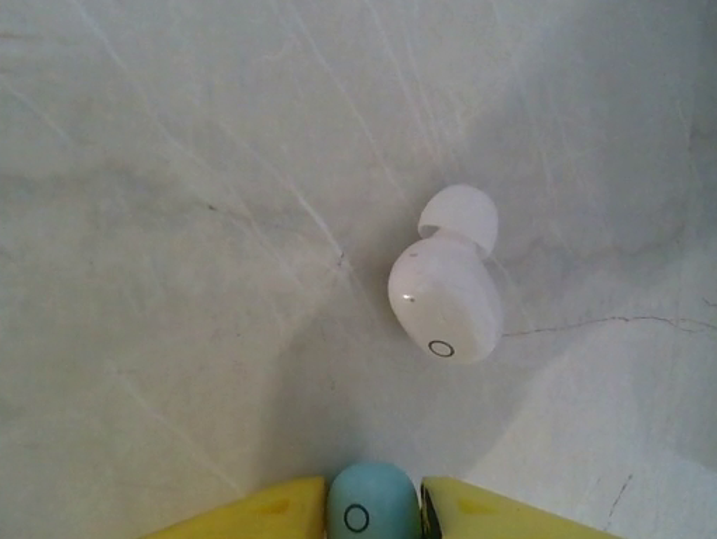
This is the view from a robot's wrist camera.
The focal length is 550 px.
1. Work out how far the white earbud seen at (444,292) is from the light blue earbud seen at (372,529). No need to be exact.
4 cm
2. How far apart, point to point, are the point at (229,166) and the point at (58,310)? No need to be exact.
3 cm
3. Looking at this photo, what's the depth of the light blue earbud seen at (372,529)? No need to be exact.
8 cm
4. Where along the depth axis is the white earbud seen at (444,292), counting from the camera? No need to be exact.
8 cm
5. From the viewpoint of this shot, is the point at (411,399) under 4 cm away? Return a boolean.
false
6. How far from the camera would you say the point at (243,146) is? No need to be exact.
7 cm
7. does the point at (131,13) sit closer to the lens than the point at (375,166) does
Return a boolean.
true
